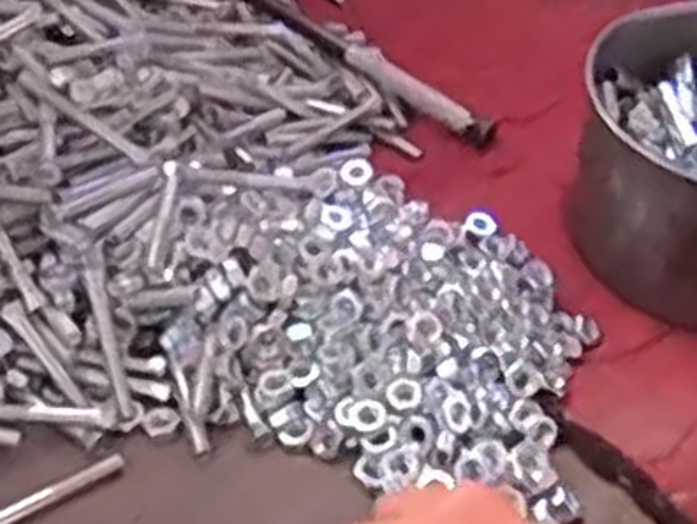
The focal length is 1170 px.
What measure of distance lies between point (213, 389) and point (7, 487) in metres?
0.08

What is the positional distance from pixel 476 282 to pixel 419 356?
2.08 inches

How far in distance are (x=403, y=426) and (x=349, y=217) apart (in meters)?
0.10

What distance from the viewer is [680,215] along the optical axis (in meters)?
0.45

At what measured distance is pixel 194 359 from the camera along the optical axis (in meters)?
0.45

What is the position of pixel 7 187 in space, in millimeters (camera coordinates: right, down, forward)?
(-126, -28, 440)

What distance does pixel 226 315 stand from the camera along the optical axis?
1.470 ft

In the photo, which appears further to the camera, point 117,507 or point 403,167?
point 403,167

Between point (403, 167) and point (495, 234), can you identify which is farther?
point (403, 167)

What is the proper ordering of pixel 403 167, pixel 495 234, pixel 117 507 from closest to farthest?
pixel 117 507, pixel 495 234, pixel 403 167

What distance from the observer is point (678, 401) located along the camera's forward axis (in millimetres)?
448

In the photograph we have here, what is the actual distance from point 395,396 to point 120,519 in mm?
106

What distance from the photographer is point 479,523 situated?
31.3 centimetres

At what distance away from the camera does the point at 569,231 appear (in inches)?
20.48

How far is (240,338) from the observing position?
1.463ft

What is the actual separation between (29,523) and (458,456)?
0.15m

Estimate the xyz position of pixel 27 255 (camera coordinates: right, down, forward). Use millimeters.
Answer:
(-123, -2, 453)

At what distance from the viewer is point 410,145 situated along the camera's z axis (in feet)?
1.90

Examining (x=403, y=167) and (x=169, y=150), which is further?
(x=403, y=167)

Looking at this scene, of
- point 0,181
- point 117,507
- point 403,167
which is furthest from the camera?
point 403,167

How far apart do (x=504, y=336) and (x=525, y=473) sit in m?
0.07

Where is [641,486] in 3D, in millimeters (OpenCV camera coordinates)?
(104, 80, 412)

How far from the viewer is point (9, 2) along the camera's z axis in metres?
0.51
